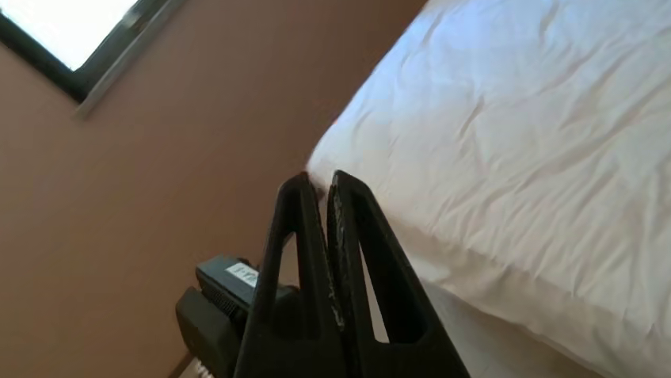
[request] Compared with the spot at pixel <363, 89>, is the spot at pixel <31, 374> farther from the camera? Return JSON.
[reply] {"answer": true}
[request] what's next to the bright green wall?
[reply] the wall is brown, not green
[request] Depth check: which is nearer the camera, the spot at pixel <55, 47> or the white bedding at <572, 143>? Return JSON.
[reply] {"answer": "white bedding at <572, 143>"}
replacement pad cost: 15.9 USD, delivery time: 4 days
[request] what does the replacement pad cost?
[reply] 15.9 USD
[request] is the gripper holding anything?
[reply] No, it doesn't appear to be holding anything.
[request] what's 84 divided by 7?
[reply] 12
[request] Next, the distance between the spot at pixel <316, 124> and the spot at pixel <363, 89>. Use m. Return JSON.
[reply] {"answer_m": 0.87}
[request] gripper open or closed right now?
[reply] It looks closed, or very nearly so.
